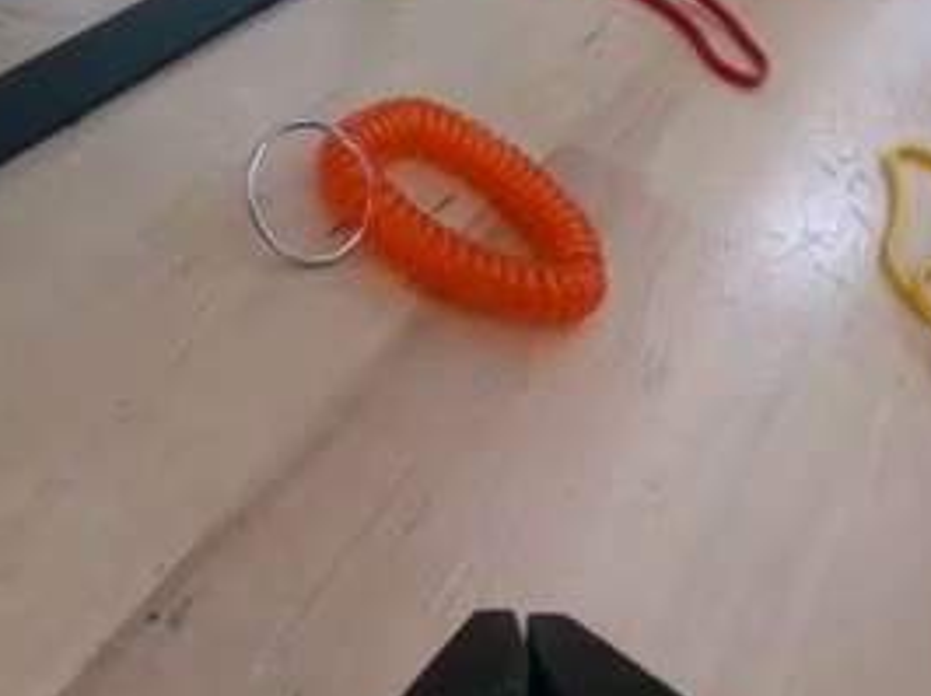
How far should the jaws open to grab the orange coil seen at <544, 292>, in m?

roughly 0.059 m

